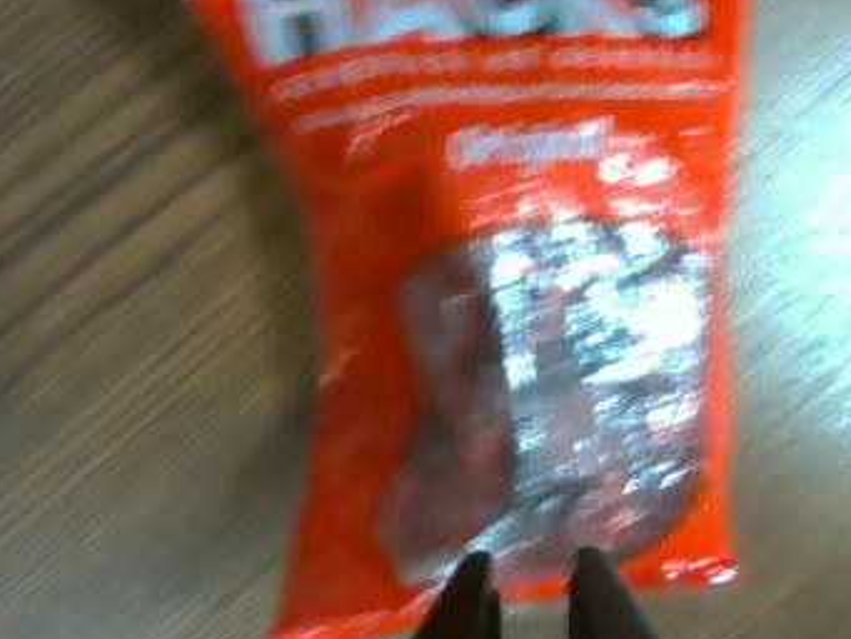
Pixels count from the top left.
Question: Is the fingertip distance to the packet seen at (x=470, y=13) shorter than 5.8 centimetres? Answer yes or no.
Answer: no

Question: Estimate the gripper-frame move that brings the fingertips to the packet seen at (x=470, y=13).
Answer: 1.3 centimetres to the left / 5.5 centimetres up / 8.5 centimetres forward

